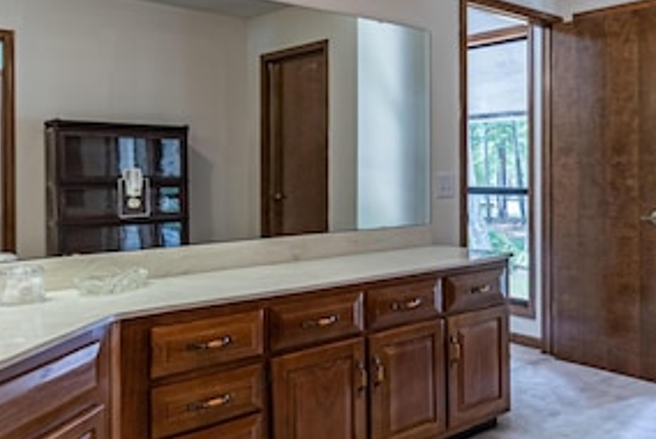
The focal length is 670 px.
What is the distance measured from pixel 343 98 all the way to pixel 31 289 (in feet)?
4.70

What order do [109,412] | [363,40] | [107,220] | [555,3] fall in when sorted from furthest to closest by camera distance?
[555,3]
[363,40]
[107,220]
[109,412]

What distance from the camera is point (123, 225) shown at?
8.77 ft

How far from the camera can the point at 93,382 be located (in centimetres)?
202

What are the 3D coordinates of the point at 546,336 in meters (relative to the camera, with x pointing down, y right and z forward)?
(0.76, 1.43, 4.29)

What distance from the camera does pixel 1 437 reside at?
67.0 inches

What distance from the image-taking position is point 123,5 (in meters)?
2.60

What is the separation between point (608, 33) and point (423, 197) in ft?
5.07

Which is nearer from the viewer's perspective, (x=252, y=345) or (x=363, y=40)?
(x=252, y=345)

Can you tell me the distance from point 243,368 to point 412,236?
1.33m

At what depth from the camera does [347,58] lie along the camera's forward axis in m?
3.08

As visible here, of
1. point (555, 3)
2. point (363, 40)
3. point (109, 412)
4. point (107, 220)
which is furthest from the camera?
point (555, 3)

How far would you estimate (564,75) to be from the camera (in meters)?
3.99

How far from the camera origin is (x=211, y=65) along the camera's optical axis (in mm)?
2812

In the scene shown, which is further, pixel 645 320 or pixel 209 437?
pixel 645 320

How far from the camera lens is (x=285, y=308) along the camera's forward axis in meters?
2.40

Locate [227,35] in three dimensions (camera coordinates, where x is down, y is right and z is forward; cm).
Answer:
(-74, -38, 280)

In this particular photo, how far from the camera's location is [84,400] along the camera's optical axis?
199cm

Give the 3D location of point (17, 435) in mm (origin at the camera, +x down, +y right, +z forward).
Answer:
(467, -656, 1757)

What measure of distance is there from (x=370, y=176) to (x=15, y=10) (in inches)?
60.2

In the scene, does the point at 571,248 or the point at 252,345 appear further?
the point at 571,248

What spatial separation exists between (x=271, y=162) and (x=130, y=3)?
80cm

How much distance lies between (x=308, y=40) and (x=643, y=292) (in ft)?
7.54
